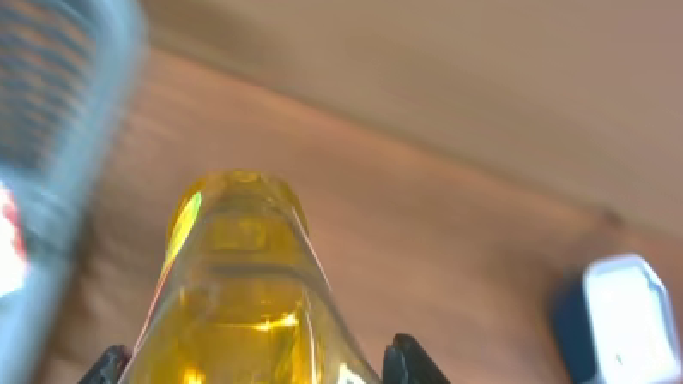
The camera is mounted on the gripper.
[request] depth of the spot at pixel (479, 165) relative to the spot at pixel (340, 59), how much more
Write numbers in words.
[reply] Eleven centimetres
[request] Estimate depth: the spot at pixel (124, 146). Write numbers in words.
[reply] Fifty-five centimetres
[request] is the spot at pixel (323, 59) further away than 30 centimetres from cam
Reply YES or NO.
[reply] YES
